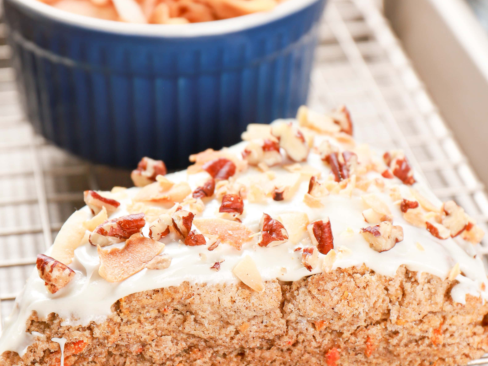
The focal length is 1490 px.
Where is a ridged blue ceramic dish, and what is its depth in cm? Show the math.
Pixel: (163, 63)
Endpoints: (18, 74), (316, 27)
Span in pixels = √((316 − 18)² + (74 − 27)²) = 302 px
Actual span ≈ 8.4 cm
Distance = focal length × actual span ÷ span in pixels = 1490 × 8.4 ÷ 302 = 41.4 cm
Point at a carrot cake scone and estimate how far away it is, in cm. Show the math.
Pixel: (251, 274)
Endpoints: (14, 311), (481, 236)
Span in pixels = √((481 − 14)² + (311 − 236)²) = 473 px
Actual span ≈ 11.2 cm
Distance = focal length × actual span ÷ span in pixels = 1490 × 11.2 ÷ 473 = 35.3 cm
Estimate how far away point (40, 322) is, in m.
0.344
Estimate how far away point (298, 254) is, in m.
0.345
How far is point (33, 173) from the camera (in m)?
0.437
